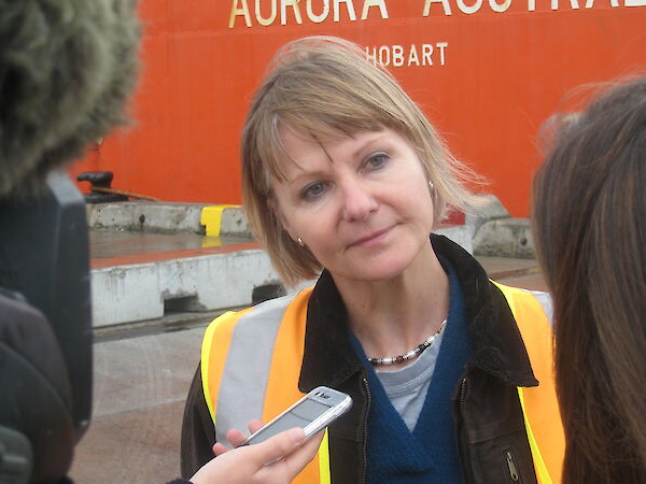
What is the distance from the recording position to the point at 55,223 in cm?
88

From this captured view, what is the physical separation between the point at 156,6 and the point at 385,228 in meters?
10.1

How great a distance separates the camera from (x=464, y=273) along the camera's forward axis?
2.18 metres

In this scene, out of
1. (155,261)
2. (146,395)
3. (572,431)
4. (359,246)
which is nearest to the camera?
(572,431)

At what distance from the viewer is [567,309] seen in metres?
1.38

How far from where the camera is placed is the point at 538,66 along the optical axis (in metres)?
9.36

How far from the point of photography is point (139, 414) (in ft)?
18.0

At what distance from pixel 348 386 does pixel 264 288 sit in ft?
20.1

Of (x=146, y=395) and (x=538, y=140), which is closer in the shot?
(x=538, y=140)

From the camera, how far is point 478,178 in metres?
2.53

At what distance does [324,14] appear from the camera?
1033 centimetres

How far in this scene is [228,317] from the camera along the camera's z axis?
225 cm

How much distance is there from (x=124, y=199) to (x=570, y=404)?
35.1 feet

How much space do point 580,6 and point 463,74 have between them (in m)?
1.28

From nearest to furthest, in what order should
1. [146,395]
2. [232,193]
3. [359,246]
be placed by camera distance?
[359,246]
[146,395]
[232,193]

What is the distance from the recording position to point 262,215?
2348mm

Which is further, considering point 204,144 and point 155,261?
point 204,144

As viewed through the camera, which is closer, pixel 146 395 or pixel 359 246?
pixel 359 246

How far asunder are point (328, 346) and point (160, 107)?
9969mm

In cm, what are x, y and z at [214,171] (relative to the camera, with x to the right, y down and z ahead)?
(-121, -79, 1121)

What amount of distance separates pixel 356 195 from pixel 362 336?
344 millimetres

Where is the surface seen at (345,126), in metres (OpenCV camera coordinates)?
(0.04, -0.24, 2.03)

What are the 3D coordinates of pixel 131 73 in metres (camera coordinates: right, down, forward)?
(-0.17, -0.15, 0.90)
